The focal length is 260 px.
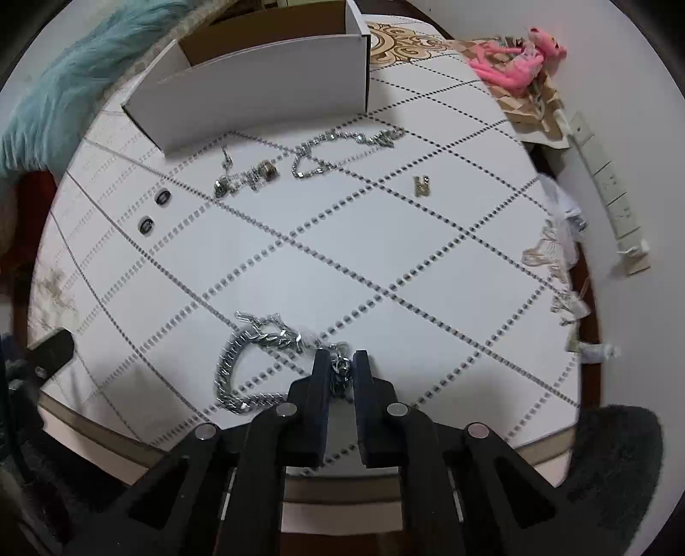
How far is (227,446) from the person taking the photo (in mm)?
65

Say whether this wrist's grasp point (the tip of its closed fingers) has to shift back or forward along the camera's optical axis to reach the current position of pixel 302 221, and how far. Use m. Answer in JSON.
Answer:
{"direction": "forward", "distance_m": 0.020}

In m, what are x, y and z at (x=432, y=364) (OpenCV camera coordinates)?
(0.048, 0.038, 0.128)

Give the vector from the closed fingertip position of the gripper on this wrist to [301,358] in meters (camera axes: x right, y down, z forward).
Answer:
(-0.021, -0.002, 0.003)

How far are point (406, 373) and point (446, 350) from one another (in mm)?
25

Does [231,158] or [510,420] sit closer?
[510,420]

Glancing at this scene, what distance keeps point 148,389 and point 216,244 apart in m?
0.11

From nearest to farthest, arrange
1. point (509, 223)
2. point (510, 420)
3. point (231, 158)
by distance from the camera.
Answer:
1. point (510, 420)
2. point (509, 223)
3. point (231, 158)

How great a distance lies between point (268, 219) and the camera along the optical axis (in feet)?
0.49

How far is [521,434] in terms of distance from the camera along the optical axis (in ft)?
0.37

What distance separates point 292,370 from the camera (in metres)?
0.13

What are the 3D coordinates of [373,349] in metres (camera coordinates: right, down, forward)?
(0.017, 0.030, 0.131)

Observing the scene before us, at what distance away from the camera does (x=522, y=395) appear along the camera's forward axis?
12.0 cm

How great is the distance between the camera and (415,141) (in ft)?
0.53

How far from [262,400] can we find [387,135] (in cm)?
18.8

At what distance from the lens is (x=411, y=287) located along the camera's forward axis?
13.8cm

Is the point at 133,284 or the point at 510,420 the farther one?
the point at 133,284

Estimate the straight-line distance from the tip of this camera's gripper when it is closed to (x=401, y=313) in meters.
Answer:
0.04

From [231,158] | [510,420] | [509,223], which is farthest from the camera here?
[231,158]

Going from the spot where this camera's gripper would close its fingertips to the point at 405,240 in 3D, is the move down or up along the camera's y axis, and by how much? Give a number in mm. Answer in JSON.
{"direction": "up", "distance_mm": 65}

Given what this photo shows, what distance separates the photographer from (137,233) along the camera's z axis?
15.6 cm

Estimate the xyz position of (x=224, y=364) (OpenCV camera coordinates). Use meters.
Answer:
(-0.065, 0.041, 0.133)

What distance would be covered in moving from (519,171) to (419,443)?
198 mm

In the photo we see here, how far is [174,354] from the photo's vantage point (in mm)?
135

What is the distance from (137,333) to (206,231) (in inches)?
3.37

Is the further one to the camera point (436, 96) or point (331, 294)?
point (436, 96)

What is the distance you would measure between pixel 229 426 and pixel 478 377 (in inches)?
5.53
